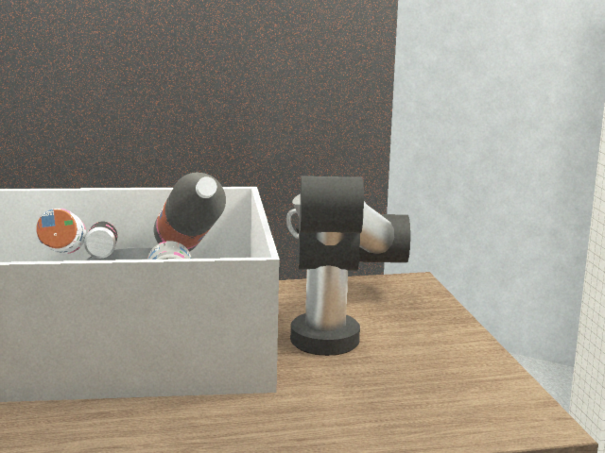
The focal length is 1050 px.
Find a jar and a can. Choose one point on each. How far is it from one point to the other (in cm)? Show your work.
Jar: at (60, 230), depth ≈ 172.1 cm
Can: at (100, 240), depth ≈ 177.7 cm
Offset across the image ≈ 5.7 cm
Depth offset = 177.7 - 172.1 = 5.6 cm
Straight-line distance = sqrt(offset across the image^2 + depth offset^2) = sqrt(5.7^2 + 5.6^2) = 8.0 cm
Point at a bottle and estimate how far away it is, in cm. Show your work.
Location: (190, 210)
Edges: (166, 199), (213, 225)
Apparent span = sqrt((213 - 166)^2 + (225 - 199)^2) = 54 px
Physical span ≈ 8.4 cm
Distance from the camera = focal length * physical span / apparent span = 1050 * 8.4 / 54 = 163.3 cm
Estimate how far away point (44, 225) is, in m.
1.72
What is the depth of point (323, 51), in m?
2.32
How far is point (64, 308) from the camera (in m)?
1.55
